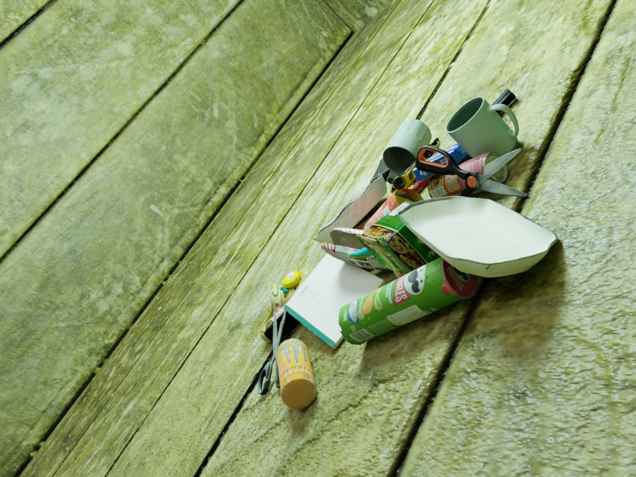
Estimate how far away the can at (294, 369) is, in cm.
104.8
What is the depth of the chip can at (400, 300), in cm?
91.4
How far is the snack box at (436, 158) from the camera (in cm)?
112.8
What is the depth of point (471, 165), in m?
1.018
